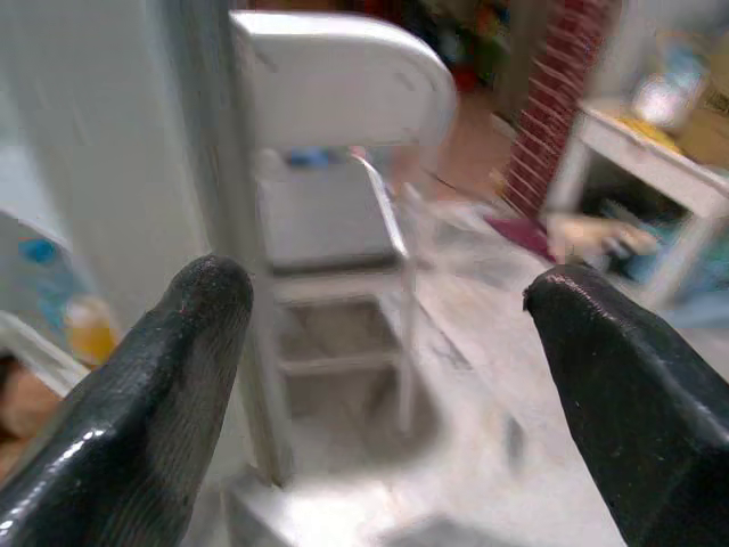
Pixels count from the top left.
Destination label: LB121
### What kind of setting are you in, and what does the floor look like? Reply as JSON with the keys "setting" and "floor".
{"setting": "cluttered room", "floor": "pale, whitish-grey and marked"}

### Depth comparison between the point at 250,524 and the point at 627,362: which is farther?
point at 250,524

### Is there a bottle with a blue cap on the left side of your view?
Yes, there is.

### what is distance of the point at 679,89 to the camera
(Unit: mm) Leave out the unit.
1107

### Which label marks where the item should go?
The item should go to LB121.

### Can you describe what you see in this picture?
Between my two dark gripper fingers I see a blurry, cluttered room with a white folding chair on a pale floor, a red brick column behind it and a white table with things on and under it to the right.

